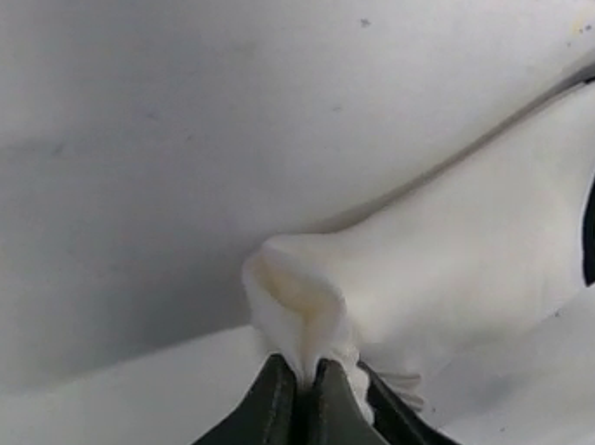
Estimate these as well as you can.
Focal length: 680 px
> lateral offset of the white sock at (514, 245) from the gripper fingers?
About 54 millimetres to the right, I think.
> What is the forward (approach-axis) distance from the jaw tips to the white sock at (514, 245)?
About 47 millimetres along the axis.
